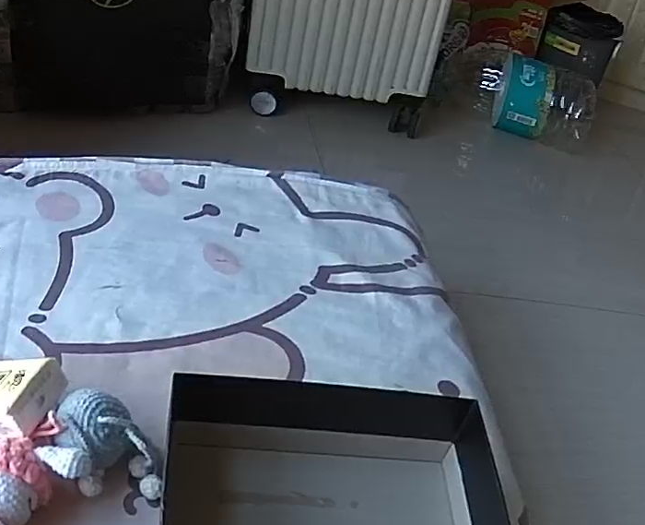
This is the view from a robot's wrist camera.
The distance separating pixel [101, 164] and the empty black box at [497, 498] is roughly 51.2 cm.
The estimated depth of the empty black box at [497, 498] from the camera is 37.1 cm.
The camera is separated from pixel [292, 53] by 121.5 cm.
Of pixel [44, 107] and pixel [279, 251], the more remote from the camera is pixel [44, 107].
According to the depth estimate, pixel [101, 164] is 68.4 cm from the camera.
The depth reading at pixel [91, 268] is 56.4 cm.
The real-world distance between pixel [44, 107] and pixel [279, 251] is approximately 71.8 cm.
